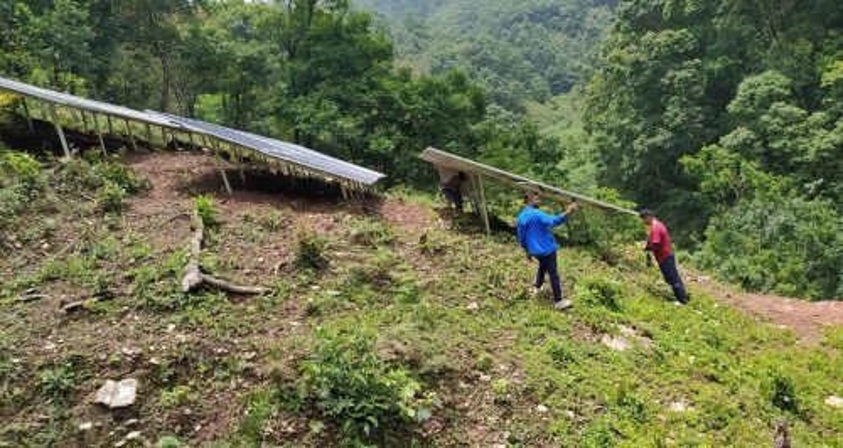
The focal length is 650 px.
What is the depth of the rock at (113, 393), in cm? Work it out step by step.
Edges: (95, 395), (137, 392)
Physical span: about 35.3 cm
Span in pixels = sqrt((137 - 95)^2 + (395 - 392)^2) = 42 px
Depth = focal length * physical span / span in pixels = 650 * 35.3 / 42 = 546.3 cm
